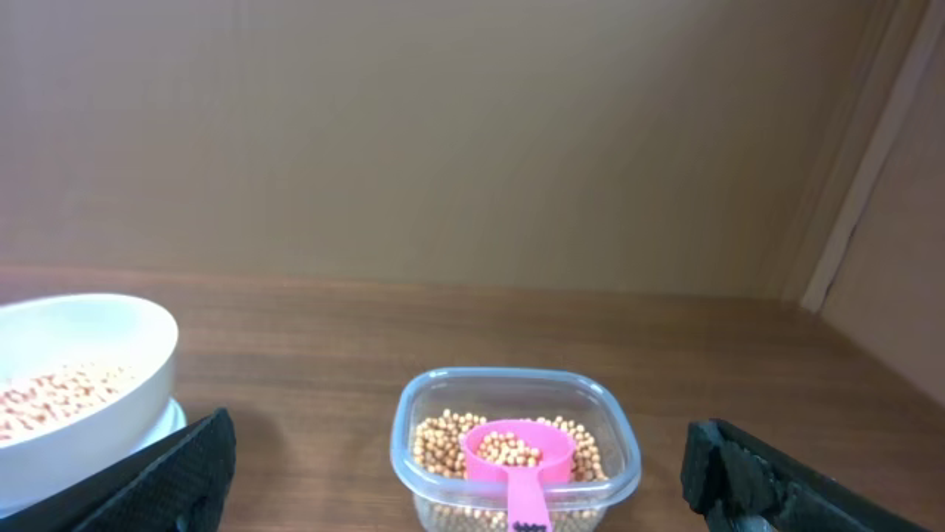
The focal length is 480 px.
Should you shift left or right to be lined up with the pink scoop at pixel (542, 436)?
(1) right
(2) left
1
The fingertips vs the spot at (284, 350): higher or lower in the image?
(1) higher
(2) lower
2
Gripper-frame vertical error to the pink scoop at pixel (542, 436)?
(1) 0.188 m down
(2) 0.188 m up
1
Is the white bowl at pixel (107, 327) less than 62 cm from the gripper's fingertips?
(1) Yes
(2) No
1
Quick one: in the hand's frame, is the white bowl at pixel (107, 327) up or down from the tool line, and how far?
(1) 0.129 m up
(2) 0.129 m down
2
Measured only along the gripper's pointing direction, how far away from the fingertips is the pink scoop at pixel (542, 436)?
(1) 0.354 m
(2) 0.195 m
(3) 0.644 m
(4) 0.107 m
2
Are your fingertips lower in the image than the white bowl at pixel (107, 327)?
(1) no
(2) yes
2
